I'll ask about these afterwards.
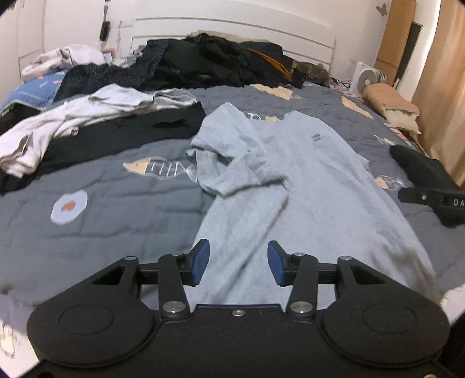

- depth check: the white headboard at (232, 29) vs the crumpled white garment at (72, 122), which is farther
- the white headboard
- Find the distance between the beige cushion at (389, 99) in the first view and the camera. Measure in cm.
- roughly 130.0 cm
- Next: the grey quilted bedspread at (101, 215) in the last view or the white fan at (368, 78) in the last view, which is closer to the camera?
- the grey quilted bedspread
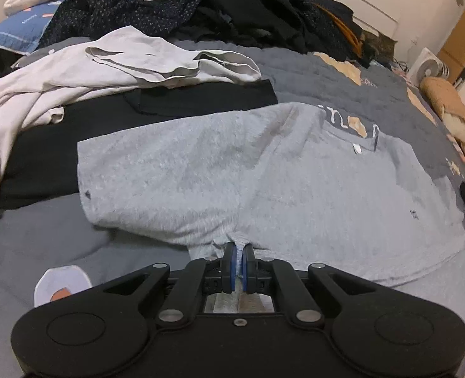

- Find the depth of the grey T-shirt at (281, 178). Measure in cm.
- roughly 27.5 cm
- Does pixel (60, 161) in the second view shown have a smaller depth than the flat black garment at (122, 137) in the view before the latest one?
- yes
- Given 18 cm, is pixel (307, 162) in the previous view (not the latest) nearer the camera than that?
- no
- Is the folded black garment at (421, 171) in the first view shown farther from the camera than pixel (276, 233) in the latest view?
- yes
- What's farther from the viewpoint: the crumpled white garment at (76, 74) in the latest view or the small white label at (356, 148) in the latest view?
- the small white label
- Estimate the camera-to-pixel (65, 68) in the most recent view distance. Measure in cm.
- roughly 25.8 cm
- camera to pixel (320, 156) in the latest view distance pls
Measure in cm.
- roughly 32.7 cm
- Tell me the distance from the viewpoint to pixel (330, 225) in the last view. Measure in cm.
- roughly 26.6 cm
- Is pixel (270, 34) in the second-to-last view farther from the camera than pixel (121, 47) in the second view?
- yes
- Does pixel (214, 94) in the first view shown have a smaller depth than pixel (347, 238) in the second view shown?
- no
